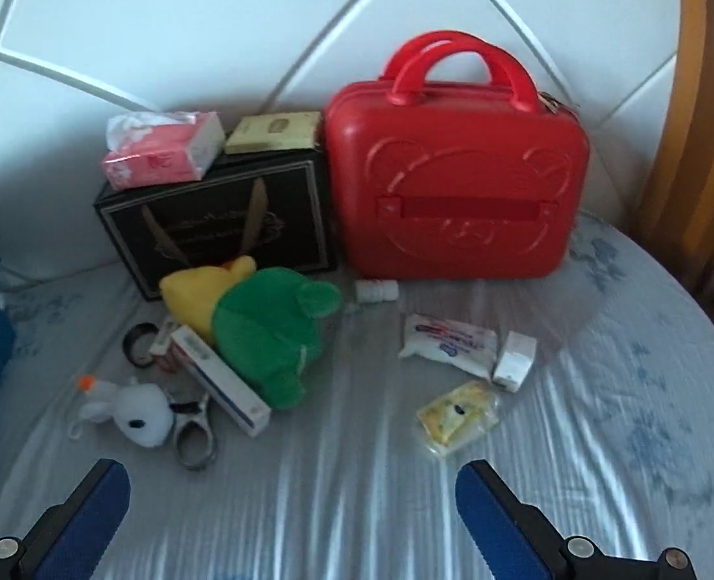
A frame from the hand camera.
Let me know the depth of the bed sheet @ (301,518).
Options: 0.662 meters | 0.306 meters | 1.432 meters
0.306 meters
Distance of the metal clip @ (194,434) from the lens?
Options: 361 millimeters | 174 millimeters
361 millimeters
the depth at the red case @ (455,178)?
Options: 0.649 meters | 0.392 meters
0.392 meters
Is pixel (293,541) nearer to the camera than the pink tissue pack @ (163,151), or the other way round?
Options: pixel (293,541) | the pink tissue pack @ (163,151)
pixel (293,541)
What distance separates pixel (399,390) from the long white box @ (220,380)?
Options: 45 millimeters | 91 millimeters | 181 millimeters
181 millimeters
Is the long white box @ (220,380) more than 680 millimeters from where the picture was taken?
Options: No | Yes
No
